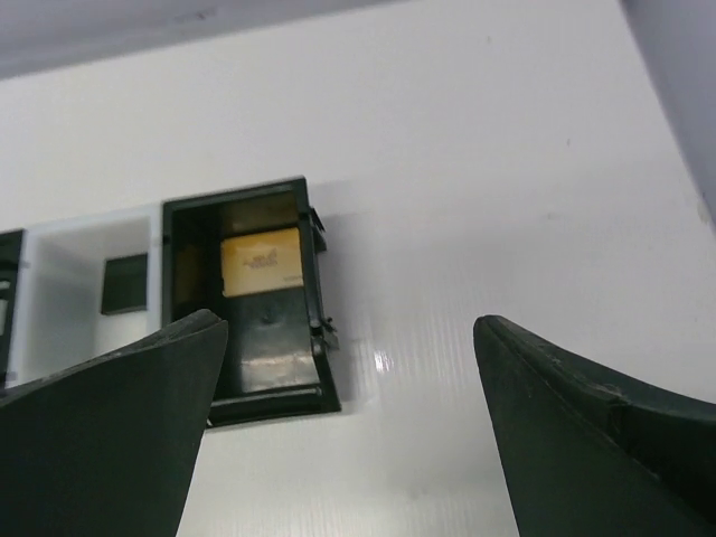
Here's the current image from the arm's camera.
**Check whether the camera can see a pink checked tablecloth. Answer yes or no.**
No

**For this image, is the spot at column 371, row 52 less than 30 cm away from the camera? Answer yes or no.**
No

